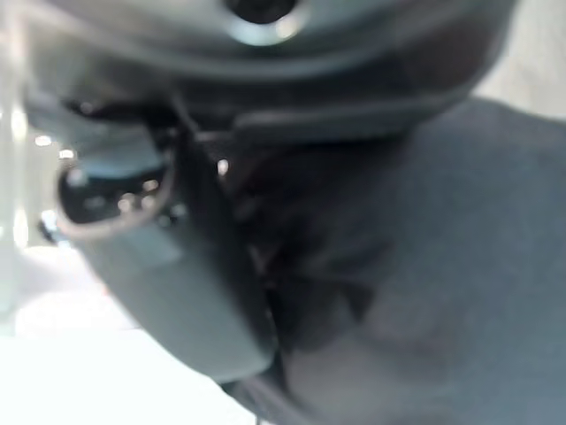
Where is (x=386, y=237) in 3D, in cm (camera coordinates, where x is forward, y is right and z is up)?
(7.2, 2.8, -0.4)

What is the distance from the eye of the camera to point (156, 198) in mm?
51

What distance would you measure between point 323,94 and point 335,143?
0.03 m

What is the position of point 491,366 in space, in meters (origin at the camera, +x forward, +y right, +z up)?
(0.066, 0.052, -0.036)

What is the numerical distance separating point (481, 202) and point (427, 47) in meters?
0.04

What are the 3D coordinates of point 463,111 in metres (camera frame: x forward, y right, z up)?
(0.075, 0.051, 0.031)

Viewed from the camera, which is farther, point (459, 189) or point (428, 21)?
point (459, 189)

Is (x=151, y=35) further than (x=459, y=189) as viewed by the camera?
No

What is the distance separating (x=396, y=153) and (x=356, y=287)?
3.9 cm

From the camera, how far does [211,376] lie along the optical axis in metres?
0.08

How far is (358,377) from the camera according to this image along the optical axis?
7.4 cm

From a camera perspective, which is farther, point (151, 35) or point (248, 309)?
point (248, 309)

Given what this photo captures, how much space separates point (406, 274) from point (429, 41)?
5.2cm

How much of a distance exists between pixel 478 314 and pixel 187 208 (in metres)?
0.07

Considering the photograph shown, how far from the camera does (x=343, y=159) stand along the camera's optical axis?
7.7cm

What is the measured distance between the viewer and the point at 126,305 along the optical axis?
0.06 meters

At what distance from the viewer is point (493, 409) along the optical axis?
6.7cm

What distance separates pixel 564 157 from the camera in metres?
0.07

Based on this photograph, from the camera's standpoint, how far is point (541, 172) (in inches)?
2.79

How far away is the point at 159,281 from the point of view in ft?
0.19

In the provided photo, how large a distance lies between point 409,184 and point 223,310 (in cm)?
5.9
